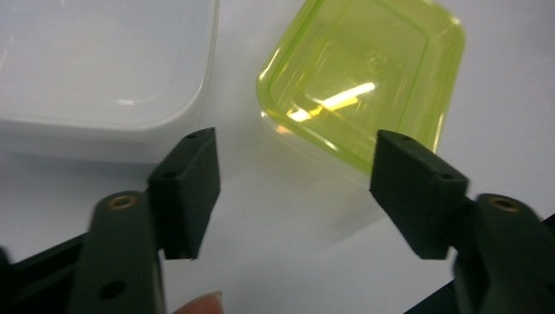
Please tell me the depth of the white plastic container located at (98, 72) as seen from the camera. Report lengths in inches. Around 6.9 inches
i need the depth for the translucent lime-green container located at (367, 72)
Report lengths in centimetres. Around 22.8 centimetres
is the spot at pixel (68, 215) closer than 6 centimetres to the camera No
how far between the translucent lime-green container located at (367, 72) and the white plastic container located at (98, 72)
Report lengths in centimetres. Around 19.1 centimetres
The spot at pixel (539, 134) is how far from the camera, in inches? Around 10.3 inches
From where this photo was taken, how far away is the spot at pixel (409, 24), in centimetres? Around 25.6 centimetres
